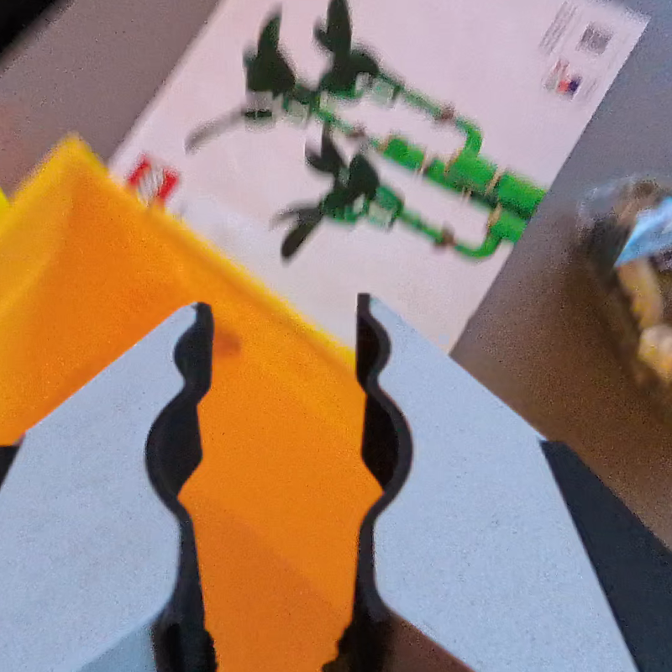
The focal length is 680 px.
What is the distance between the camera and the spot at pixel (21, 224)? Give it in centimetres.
20.7
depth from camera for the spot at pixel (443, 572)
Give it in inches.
2.9
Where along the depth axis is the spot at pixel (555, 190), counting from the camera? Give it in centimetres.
30.7
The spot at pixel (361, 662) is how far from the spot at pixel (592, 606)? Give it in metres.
0.026
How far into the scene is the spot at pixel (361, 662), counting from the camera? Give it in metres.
0.075
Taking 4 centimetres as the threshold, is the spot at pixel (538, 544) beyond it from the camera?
yes
